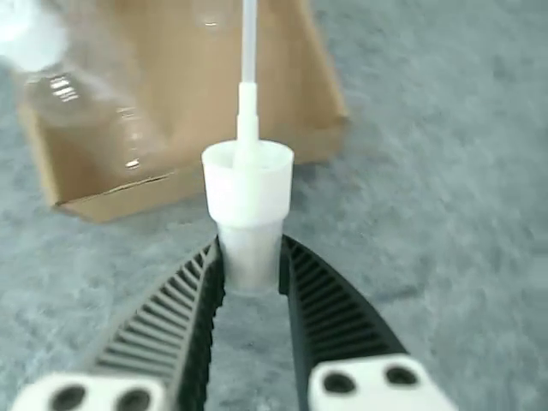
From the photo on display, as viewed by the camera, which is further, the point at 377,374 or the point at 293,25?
the point at 293,25

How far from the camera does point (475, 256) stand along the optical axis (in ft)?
0.747

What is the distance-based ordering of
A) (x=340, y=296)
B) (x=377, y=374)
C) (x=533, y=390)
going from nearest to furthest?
1. (x=377, y=374)
2. (x=340, y=296)
3. (x=533, y=390)

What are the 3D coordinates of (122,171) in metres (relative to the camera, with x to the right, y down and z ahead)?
(-0.099, -0.024, 0.254)

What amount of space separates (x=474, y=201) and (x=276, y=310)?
13.6cm

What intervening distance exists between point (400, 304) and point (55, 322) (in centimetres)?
20.2

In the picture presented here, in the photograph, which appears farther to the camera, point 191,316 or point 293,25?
point 293,25

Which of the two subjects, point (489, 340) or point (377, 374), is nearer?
point (377, 374)

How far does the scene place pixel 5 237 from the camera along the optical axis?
245mm

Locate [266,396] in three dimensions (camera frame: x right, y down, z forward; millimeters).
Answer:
(-4, 104, 216)

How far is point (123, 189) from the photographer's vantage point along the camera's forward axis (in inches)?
8.20

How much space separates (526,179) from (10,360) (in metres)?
0.325

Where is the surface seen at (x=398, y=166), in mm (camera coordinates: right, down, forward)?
(77, -26, 237)

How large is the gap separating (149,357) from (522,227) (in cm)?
22.9

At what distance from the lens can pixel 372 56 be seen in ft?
0.820

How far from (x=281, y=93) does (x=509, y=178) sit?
6.12 inches

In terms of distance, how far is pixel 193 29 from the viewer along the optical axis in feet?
0.904

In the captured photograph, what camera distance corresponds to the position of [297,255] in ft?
0.411

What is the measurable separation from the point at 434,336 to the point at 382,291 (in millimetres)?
37

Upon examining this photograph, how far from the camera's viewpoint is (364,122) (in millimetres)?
243

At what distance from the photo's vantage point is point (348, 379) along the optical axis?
76 mm

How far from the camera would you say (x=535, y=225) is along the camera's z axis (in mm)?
231

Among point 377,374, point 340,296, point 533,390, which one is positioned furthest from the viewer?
point 533,390
